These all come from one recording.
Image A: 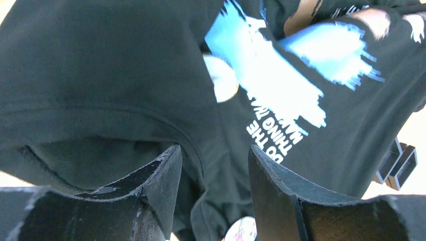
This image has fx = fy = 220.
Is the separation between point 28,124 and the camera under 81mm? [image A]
no
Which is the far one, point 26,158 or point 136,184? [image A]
point 26,158
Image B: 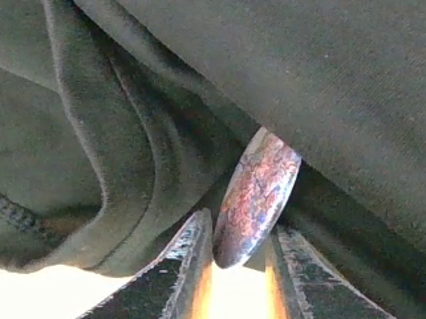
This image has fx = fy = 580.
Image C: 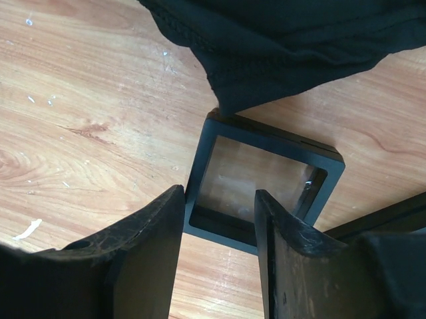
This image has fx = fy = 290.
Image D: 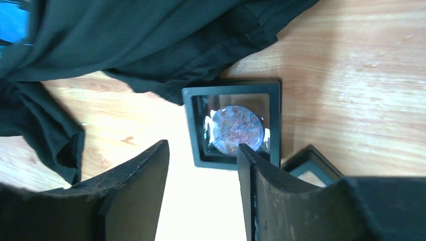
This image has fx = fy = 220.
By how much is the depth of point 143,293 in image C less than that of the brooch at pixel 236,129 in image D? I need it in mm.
83mm
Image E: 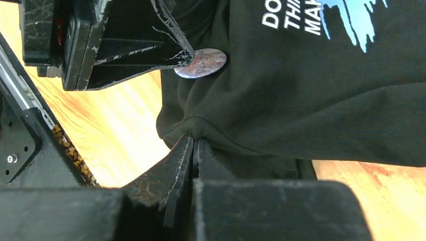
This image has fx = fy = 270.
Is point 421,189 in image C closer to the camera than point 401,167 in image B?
no
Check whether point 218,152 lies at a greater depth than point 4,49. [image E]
no
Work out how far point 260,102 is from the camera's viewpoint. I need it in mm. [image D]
152mm
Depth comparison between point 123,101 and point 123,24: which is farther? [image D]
point 123,101
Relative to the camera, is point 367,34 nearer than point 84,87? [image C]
yes
